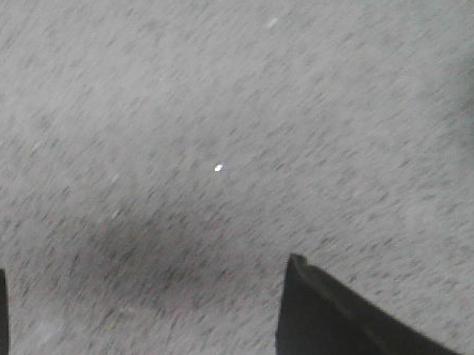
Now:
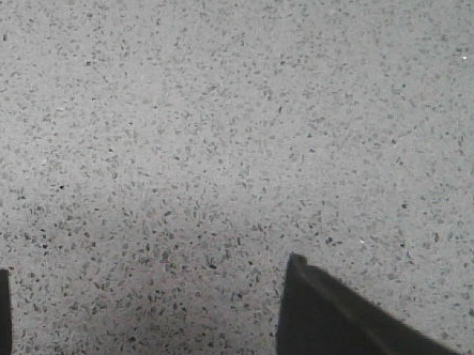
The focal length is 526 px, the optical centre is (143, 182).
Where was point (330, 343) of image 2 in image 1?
on the gripper
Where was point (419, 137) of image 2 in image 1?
hidden
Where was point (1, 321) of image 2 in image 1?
on the gripper
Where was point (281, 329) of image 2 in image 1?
on the gripper
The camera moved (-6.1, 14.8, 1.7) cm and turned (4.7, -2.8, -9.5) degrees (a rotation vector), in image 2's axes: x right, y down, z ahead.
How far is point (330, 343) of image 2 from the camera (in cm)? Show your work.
In image 1: it moves with the camera, so can't triangulate
Depth by eye ≈ 9.1 cm
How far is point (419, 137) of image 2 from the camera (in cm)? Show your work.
In image 1: hidden, so can't triangulate
Depth by eye ≈ 26.7 cm
